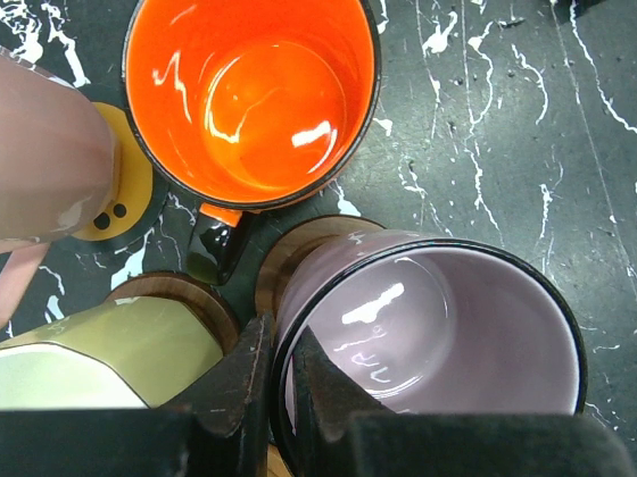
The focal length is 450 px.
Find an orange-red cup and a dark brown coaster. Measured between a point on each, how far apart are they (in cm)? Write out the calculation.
Orange-red cup: at (251, 97), depth ≈ 22.3 cm
Dark brown coaster: at (295, 237), depth ≈ 23.5 cm
Difference across the image ≈ 7.3 cm
Depth difference = 23.5 - 22.3 = 1.2 cm
Straight-line distance = √(difference across the image² + depth difference²) = √(7.3² + 1.2²) = 7.4 cm
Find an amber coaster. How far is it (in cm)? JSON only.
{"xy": [127, 172], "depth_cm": 24.1}
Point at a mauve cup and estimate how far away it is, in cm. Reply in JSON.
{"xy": [433, 329], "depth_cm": 18.2}
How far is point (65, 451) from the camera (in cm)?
3.2
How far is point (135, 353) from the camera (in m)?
0.153
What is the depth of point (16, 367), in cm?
13.6
